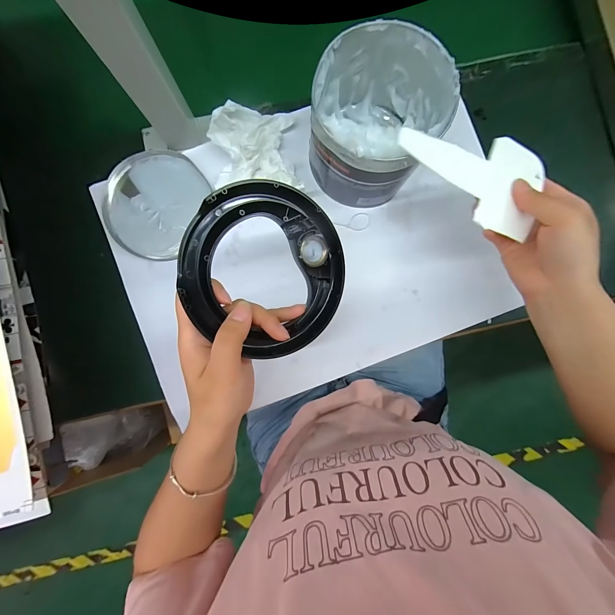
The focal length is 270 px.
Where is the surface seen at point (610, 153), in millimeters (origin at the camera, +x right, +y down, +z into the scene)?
(385, -196, 346)

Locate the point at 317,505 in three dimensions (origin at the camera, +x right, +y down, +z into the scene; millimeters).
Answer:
(8, 153, 210)

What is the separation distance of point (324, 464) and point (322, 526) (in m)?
0.051

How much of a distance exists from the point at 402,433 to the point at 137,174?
1.403ft

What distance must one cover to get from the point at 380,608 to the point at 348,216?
34.0cm

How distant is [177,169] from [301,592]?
41.9 cm

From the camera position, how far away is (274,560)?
0.189 meters

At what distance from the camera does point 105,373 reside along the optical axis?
585 millimetres

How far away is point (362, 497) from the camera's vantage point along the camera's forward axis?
214 millimetres

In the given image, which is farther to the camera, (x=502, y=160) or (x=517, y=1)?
(x=517, y=1)

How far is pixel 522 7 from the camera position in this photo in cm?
38.2

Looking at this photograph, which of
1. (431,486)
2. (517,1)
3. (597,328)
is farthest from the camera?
(517,1)

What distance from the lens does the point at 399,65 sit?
281mm

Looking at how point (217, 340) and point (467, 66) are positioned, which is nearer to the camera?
point (217, 340)

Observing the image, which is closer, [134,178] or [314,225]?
[314,225]

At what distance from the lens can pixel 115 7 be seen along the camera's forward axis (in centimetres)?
20.8

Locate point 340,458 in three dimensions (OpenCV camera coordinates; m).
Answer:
(0.030, 0.139, 0.249)

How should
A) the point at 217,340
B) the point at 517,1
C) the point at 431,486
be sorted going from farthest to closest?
the point at 517,1, the point at 431,486, the point at 217,340

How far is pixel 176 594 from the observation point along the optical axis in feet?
0.744

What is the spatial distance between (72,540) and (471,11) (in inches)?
75.23

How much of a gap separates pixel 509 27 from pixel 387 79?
28.0cm

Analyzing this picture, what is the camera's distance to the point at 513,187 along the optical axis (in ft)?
0.837

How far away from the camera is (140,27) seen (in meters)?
0.230
